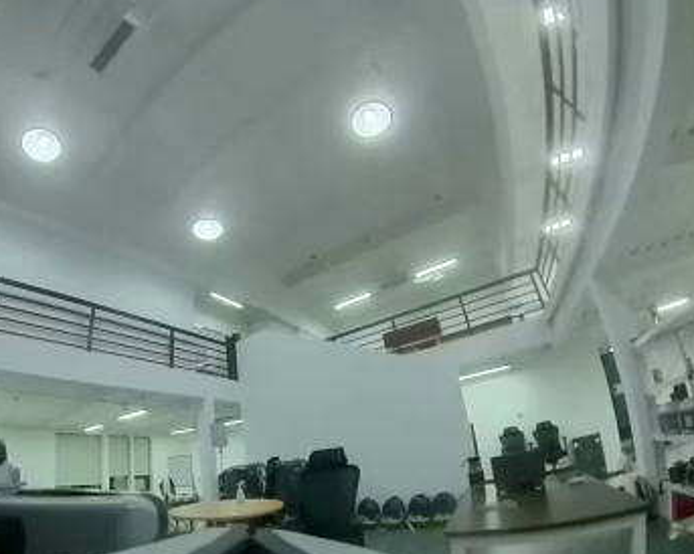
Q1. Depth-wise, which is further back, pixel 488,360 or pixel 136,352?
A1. pixel 488,360

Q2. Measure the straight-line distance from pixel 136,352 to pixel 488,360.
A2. 6.39 m

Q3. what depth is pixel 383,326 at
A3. 7.58 m

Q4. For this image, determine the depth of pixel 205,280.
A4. 6.45 m

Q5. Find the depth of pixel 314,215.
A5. 6.20 m

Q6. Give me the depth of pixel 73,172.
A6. 3.51 m

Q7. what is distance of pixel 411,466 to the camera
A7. 3.94 m

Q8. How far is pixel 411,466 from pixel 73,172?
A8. 6.68 m

